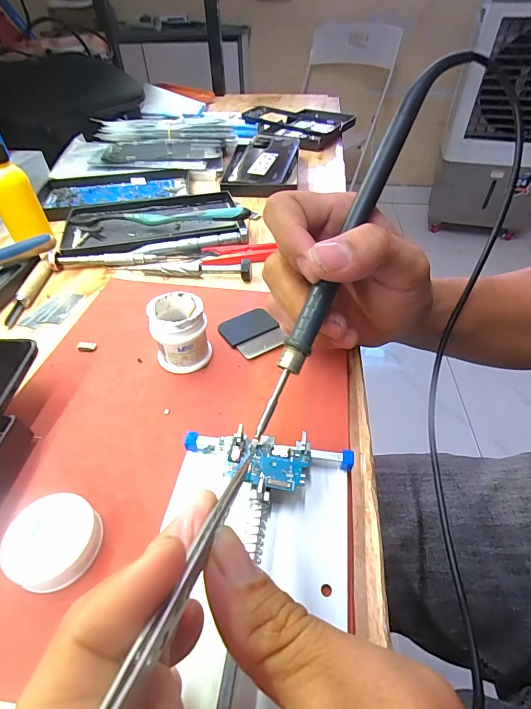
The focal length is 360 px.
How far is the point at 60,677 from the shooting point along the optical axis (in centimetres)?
6.4

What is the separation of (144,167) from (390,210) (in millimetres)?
1745

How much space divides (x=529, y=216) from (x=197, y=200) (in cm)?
186.0

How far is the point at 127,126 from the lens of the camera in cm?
51.1

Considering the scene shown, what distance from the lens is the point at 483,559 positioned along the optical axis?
27.7cm

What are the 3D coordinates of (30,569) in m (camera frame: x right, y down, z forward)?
(-0.089, 0.082, 0.137)

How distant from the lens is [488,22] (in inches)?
45.14

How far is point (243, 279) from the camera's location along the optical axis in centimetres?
31.1

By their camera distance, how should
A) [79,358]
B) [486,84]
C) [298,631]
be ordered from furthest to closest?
1. [486,84]
2. [79,358]
3. [298,631]

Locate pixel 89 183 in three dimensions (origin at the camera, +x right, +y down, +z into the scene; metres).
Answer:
(-0.222, -0.216, 0.455)

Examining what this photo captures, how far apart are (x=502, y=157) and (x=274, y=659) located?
6.007 ft

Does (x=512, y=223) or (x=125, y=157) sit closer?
(x=125, y=157)

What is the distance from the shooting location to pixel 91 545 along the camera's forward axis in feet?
0.490

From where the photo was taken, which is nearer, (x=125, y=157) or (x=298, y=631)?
(x=298, y=631)

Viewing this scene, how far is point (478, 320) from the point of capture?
0.828 feet

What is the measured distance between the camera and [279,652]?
86mm

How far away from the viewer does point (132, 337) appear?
252 millimetres

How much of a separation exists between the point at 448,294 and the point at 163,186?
0.366m

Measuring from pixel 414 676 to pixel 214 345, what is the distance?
0.637ft

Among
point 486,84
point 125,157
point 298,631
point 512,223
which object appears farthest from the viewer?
point 512,223

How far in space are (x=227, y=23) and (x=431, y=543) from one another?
5.688 ft

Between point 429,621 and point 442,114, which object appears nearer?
point 429,621

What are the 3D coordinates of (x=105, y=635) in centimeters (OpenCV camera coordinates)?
(-3.1, 5.5, 7.0)
